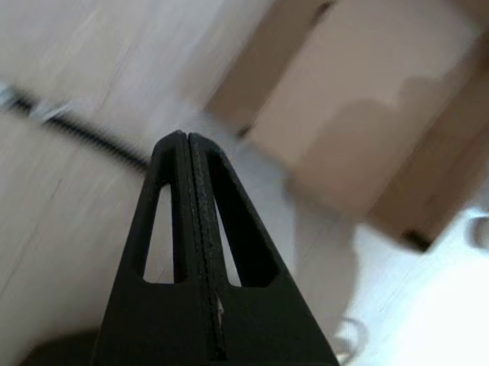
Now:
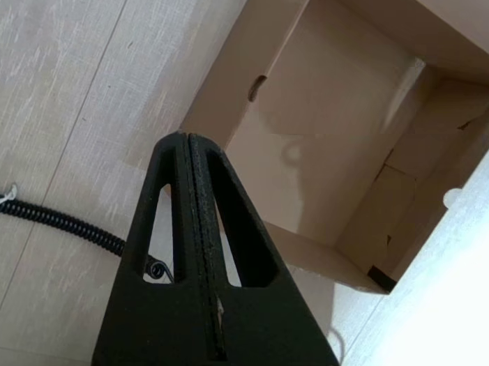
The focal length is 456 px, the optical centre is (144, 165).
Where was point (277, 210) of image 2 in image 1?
[320, 157]
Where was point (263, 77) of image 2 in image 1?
[327, 3]
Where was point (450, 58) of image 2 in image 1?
out of view
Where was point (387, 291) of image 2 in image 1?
[423, 251]
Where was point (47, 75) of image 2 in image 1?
out of view
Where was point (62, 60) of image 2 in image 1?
out of view
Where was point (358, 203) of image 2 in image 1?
[398, 169]
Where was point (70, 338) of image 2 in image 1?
[98, 270]
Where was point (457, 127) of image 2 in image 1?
out of view
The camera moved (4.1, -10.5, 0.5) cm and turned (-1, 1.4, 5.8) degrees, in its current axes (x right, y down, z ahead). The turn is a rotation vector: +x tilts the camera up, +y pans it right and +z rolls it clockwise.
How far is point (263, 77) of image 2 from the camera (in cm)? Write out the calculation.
Same point in image 1: (327, 3)
Lens distortion: small
With the camera's turn undone = (327, 3) rotated by (1, -1.4, -5.8) degrees = (298, -22)
Disparity in y = -22 − 77 = -99 px
Pixels from centre = -22 − 165 = -187 px
Depth = (focal length × move down − pixels from centre × move ahead) ÷ disparity = (456 × (-10.5) − (-187) × 0.5) ÷ (-99) = (-4788 − (-93.5)) ÷ (-99) = -4694.5 ÷ (-99) = 47.4 cm
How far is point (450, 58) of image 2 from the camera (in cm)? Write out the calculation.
Same point in image 1: out of view, so can't triangulate
Depth by eye ≈ 57.5 cm
